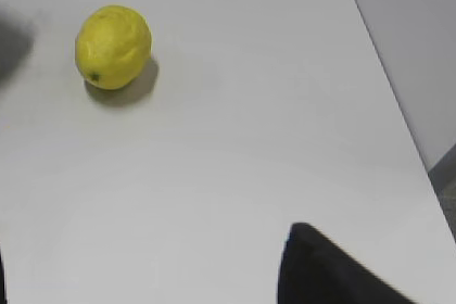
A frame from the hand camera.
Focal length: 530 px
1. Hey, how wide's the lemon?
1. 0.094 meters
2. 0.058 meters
2
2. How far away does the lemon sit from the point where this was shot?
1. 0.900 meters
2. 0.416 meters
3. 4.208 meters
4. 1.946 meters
2
